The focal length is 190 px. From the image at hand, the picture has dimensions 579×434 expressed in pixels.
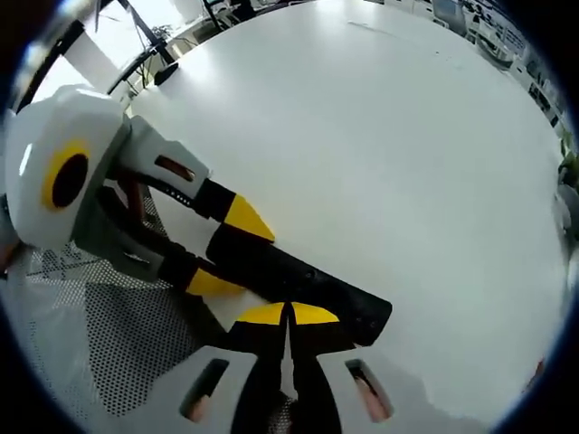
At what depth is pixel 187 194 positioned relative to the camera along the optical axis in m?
0.11

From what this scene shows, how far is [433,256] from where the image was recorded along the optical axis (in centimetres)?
12.2

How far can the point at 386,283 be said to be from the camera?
0.13 m

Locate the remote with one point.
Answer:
(316, 282)

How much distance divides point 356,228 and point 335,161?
6.4cm

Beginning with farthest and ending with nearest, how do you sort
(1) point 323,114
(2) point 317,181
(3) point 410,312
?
(1) point 323,114 > (2) point 317,181 > (3) point 410,312

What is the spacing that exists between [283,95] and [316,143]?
9.5 cm

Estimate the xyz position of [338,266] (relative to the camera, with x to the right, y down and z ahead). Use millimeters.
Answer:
(38, 38, 138)

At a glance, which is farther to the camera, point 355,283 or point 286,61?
point 286,61

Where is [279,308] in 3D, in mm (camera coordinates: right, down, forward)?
(-5, 52, 99)

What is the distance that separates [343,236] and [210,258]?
0.11 metres

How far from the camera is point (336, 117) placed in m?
0.18

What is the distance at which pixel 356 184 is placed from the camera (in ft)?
0.51

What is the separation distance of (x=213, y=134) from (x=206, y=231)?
12.5cm

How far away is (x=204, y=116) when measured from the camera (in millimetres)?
230

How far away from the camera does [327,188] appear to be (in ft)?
0.52

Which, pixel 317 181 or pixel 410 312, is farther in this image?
pixel 317 181

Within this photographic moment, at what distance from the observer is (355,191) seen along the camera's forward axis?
0.501 feet
